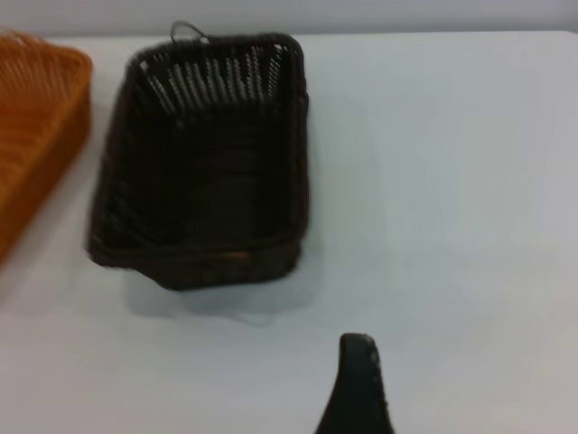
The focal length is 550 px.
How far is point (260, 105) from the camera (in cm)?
65.9
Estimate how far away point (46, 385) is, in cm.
50.4
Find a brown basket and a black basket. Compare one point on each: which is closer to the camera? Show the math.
Brown basket: at (45, 77), depth: about 66.5 cm
Black basket: at (201, 201), depth: about 59.4 cm
Comparison: 59.4 < 66.5
Answer: black basket
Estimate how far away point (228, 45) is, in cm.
60.5
